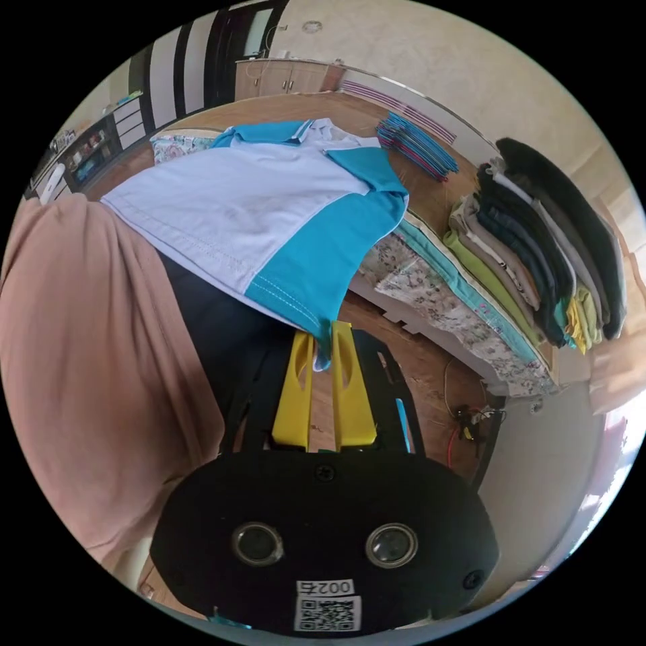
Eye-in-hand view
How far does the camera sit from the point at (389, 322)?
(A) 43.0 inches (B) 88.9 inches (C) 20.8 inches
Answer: A
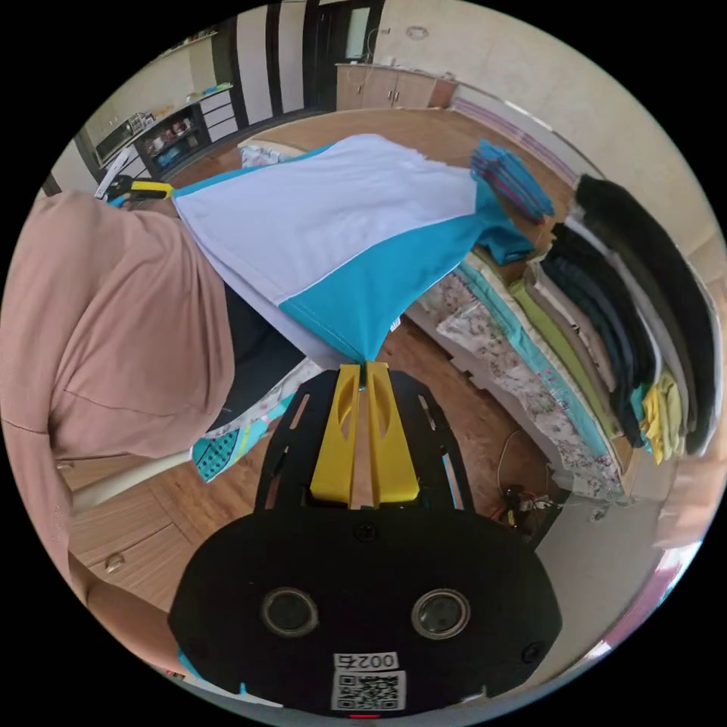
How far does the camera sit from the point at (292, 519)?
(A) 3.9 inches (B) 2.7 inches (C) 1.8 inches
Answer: C
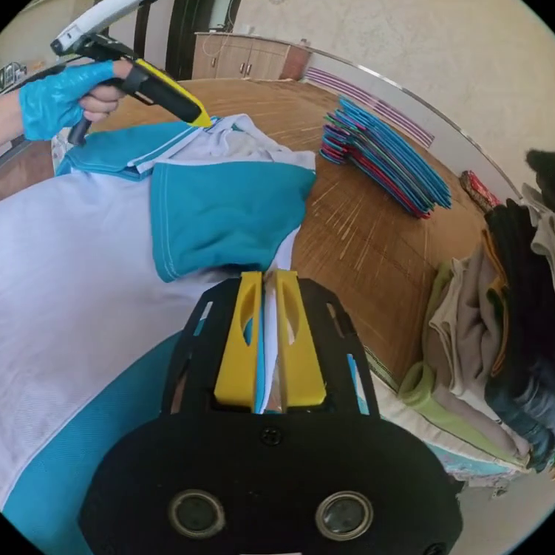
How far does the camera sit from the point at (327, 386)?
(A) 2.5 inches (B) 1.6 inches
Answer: A
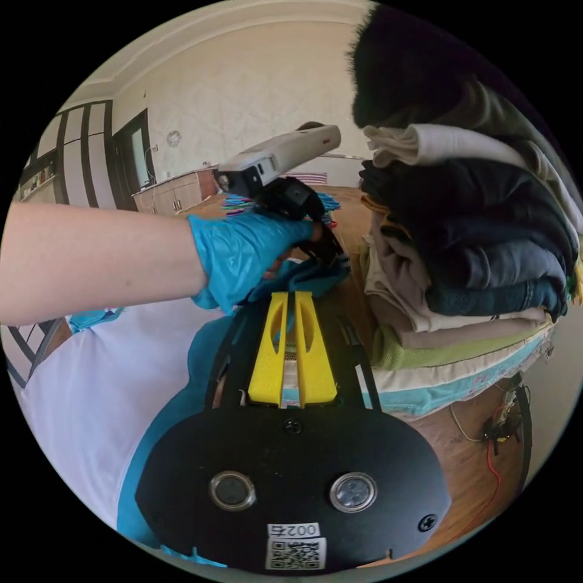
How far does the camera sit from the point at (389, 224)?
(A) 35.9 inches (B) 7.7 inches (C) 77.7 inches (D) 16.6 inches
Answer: B
